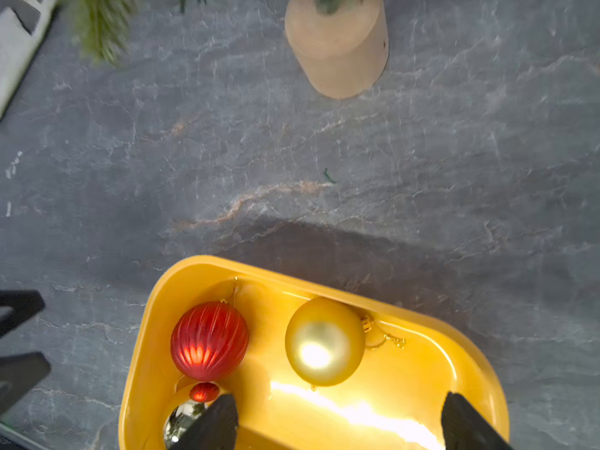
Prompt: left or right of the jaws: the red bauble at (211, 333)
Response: left

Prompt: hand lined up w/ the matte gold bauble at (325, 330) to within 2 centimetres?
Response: No

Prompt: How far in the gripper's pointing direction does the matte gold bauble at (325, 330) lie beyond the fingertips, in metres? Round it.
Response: 0.09

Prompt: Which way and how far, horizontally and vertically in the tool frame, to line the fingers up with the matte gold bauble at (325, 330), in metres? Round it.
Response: 0.01 to the left and 0.04 down

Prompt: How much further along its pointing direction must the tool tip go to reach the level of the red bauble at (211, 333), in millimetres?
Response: 103

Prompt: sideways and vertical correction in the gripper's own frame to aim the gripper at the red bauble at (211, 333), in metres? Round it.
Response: 0.10 to the left and 0.06 down

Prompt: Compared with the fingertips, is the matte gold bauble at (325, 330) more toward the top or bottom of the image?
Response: Top

